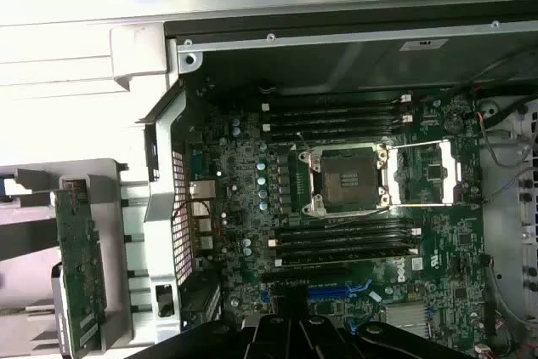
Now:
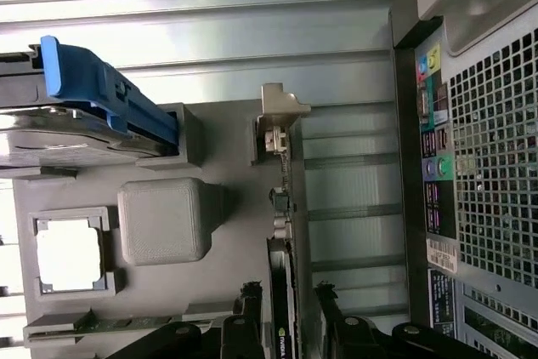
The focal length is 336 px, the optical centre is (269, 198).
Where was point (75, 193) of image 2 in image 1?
out of view
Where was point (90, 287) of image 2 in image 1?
out of view
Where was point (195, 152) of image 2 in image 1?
[35, 198]
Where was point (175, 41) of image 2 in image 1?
[33, 118]
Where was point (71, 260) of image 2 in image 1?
out of view
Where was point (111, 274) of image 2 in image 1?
out of view
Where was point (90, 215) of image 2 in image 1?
out of view
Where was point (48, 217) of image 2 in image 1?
out of view
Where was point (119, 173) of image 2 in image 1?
out of view
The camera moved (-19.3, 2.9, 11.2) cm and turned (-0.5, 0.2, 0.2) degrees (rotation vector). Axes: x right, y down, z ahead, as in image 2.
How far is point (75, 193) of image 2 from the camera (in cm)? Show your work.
Match in image 1: out of view, so can't triangulate
Depth by eye ≈ 24.9 cm
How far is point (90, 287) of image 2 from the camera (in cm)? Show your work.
Match in image 1: out of view, so can't triangulate
Depth by eye ≈ 23.9 cm
